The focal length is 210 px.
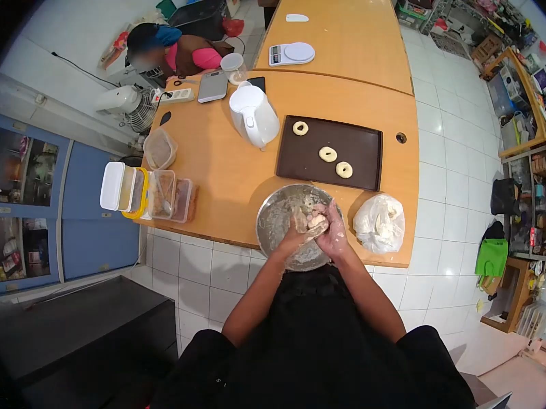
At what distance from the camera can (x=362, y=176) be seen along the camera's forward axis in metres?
0.689

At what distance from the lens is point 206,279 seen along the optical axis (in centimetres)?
148.8

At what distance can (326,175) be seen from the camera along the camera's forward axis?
71.4 cm

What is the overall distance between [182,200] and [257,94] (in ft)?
1.414

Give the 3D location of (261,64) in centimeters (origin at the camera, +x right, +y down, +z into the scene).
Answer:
(-6.3, -61.7, 77.1)

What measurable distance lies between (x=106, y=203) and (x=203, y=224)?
398mm

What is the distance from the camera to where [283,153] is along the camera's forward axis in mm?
748

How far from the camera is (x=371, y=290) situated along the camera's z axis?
384mm

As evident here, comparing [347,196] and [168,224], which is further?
[168,224]

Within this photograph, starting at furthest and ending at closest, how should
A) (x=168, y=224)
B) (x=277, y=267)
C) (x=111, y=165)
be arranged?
(x=168, y=224), (x=111, y=165), (x=277, y=267)

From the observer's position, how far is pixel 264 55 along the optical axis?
0.763m

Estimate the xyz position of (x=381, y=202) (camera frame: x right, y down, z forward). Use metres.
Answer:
(0.341, -0.008, 0.601)

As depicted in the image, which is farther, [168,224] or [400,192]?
[168,224]

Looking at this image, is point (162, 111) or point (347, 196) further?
point (162, 111)

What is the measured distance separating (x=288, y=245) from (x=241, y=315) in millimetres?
192

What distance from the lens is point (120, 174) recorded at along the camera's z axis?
521mm

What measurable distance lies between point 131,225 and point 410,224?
1878 mm

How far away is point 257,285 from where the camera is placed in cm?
43.6

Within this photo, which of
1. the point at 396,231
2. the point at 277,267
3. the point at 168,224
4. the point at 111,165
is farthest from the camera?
the point at 168,224

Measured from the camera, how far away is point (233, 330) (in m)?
0.390

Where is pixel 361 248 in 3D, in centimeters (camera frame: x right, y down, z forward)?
(29.9, 15.1, 66.2)

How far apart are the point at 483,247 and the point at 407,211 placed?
138.9cm

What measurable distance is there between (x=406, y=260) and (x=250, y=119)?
0.718 metres
